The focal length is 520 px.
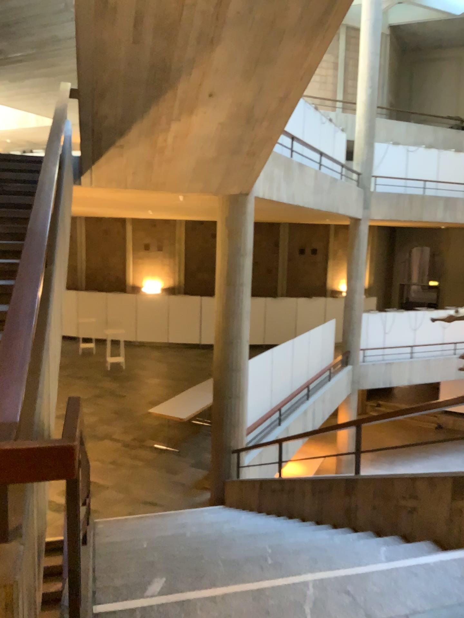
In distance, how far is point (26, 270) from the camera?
2504 millimetres

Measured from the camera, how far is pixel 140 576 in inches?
107

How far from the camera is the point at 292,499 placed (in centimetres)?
476

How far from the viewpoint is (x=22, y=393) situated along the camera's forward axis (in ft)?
6.16

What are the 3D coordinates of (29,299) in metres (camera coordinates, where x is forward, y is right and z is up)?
(2.34, -0.91, 0.01)

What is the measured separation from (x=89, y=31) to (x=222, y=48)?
1181 millimetres

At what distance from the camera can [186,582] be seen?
248 centimetres

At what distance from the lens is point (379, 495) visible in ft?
11.8

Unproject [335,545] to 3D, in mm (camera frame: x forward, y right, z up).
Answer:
(3061, 622, -1444)

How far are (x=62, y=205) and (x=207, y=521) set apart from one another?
2.90 meters

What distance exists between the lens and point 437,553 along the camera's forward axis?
107 inches

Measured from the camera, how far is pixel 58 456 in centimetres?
161

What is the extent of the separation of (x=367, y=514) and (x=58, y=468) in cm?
273

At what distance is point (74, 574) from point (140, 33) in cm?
431

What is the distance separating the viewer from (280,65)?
4840 mm

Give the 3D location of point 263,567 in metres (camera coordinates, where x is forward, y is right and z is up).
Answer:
(2.61, 0.16, -1.34)
